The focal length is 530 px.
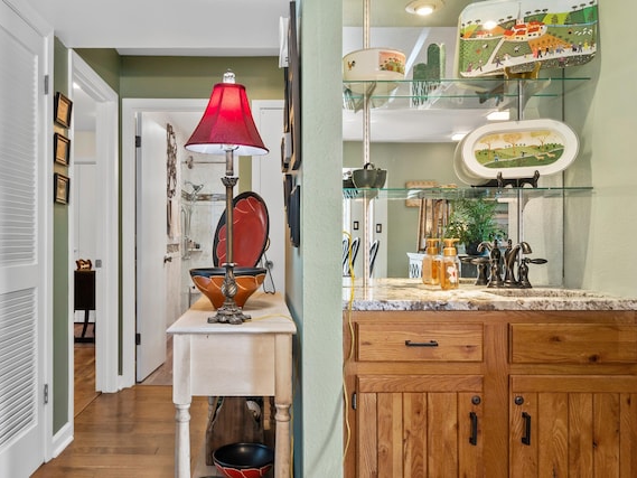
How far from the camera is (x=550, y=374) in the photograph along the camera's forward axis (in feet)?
5.95

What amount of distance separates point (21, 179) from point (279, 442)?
5.49 ft

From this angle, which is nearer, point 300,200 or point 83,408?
point 300,200

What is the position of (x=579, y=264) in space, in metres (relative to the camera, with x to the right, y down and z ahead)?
(1.08, 0.11, 2.20)

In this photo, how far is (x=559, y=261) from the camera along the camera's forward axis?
2302 mm

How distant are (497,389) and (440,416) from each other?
0.22 m

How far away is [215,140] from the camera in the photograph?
173 centimetres

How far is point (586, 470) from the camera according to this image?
181cm

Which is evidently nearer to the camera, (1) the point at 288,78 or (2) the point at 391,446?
(2) the point at 391,446

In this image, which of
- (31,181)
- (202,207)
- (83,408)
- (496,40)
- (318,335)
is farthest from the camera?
(202,207)

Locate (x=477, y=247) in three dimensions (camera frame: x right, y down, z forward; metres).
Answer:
(0.68, 0.04, 2.28)

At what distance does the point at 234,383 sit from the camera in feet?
5.58

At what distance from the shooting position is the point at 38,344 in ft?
8.35

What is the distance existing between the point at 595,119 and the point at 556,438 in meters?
1.22

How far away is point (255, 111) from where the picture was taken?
12.8 feet

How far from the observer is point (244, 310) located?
2.04 metres

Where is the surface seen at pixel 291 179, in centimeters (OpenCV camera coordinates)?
(-12, -25, 227)

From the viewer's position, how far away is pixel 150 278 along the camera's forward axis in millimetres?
4216

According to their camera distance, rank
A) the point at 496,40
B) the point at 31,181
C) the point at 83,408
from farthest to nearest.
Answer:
the point at 83,408 > the point at 31,181 > the point at 496,40

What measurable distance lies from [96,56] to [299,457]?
2839 mm

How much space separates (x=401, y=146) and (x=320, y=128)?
68 cm

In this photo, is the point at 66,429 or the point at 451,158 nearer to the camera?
the point at 451,158

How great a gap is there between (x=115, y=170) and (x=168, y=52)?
3.08ft
